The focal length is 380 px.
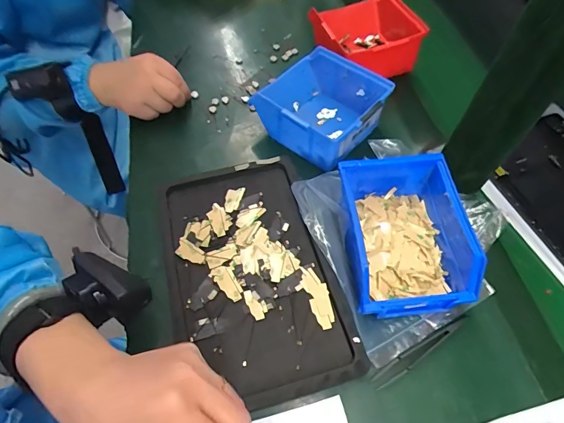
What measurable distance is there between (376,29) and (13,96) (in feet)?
1.79

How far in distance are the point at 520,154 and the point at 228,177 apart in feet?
1.22

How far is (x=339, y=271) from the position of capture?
368 millimetres

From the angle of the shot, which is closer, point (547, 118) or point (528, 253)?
point (528, 253)

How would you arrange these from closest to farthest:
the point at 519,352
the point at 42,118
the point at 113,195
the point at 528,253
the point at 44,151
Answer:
the point at 519,352
the point at 528,253
the point at 42,118
the point at 44,151
the point at 113,195

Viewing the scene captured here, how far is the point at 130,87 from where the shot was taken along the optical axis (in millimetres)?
517

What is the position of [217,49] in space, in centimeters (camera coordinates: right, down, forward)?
(-11.5, -28.7, 68.0)

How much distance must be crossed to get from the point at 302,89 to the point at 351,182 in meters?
0.22

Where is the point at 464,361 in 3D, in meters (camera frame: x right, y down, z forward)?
(0.164, 0.134, 0.345)

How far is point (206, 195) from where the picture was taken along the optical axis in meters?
0.44

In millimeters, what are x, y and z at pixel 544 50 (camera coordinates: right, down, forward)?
(186, -115, 275)

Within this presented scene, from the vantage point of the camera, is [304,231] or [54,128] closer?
[304,231]

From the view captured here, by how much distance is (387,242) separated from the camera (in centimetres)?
38.1

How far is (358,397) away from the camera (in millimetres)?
326

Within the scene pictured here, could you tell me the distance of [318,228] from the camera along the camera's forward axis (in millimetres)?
388

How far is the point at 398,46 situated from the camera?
0.52 meters

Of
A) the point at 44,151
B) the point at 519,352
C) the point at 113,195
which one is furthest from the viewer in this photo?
the point at 113,195

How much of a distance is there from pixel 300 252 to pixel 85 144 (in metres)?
0.45

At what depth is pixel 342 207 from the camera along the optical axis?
427mm

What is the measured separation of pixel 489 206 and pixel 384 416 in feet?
0.79

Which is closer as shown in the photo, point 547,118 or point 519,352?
point 519,352

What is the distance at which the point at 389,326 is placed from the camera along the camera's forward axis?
368 millimetres

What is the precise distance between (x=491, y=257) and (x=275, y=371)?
0.25m
